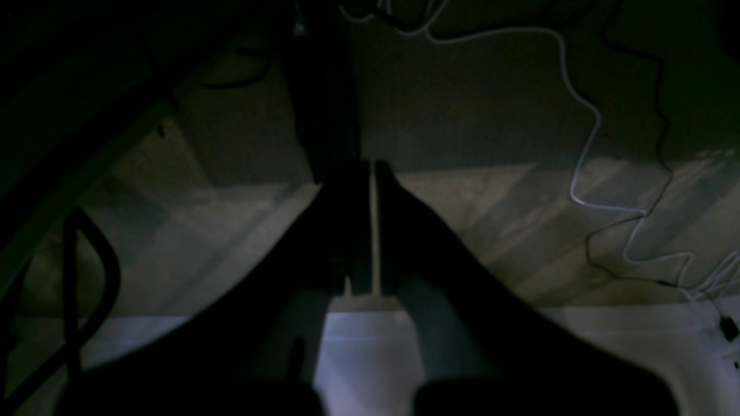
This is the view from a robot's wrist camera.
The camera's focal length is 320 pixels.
camera to the spot at pixel (222, 131) distance pls
Roughly 62.3 cm.
The spot at pixel (245, 119) and the spot at pixel (573, 255): which of them is farther from the lens?
The spot at pixel (573, 255), it's more distant.
depth check: the spot at pixel (668, 133) vs the spot at pixel (684, 208), which is farther
That's the spot at pixel (684, 208).
